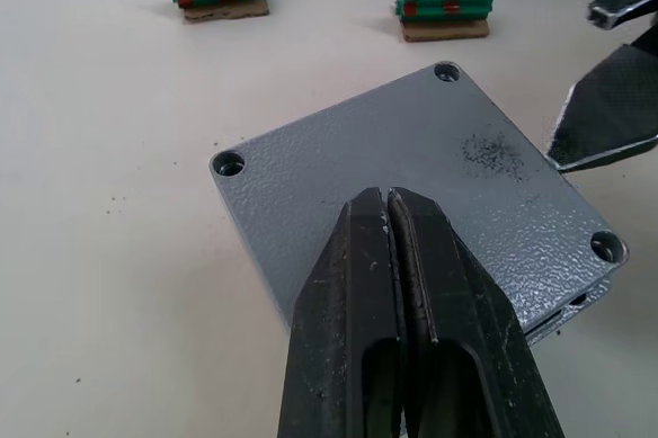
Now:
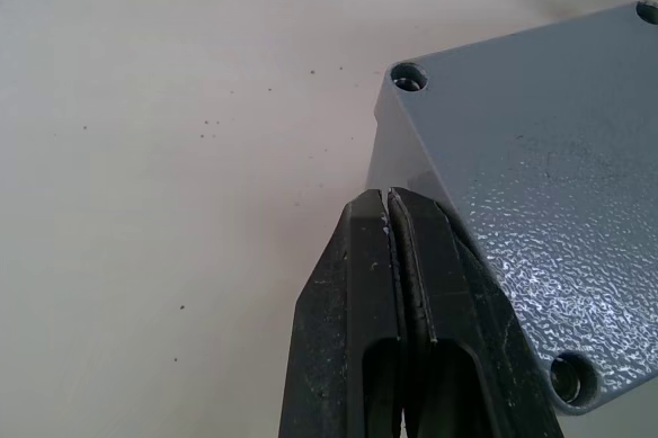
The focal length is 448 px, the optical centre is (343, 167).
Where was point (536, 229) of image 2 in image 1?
hidden
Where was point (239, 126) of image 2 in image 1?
[142, 200]
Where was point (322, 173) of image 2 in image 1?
[218, 240]
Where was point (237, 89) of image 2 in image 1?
[142, 165]
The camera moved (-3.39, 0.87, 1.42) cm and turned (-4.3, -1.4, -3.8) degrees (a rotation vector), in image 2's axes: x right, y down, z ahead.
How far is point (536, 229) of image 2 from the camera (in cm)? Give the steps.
In image 1: hidden, so can't triangulate
Depth by eye ≈ 8.1 cm
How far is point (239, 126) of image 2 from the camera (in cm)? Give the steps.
In image 1: (142, 200)
Lens distortion: small
Corrected for the turn = (142, 200) rotated by (4.3, 1.4, 3.8) degrees = (155, 153)
Shift in x = 155 − 239 = -84 px
Pixels from centre = 155 − 343 = -188 px
Depth = (focal length × move right − pixels from centre × move ahead) / shift = (448 × (-3.39) − (-188) × 1.42) / (-84) = (-1518.72 − (-266.96)) / (-84) = -1251.76 / (-84) = 14.9 cm
